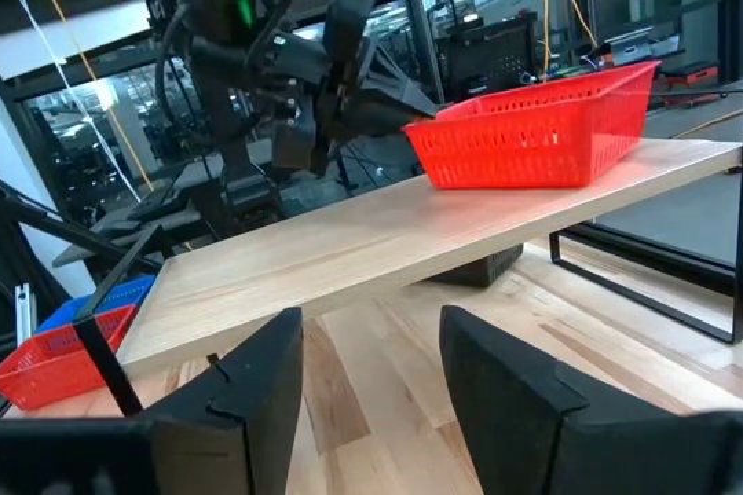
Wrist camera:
If I poke the red basket at (533, 131) on its right side, will it slide toward the centre of the photo?
yes

Which half of the photo would a careless crop have to discard to lose the part of the red basket at (533, 131), right or left?
right

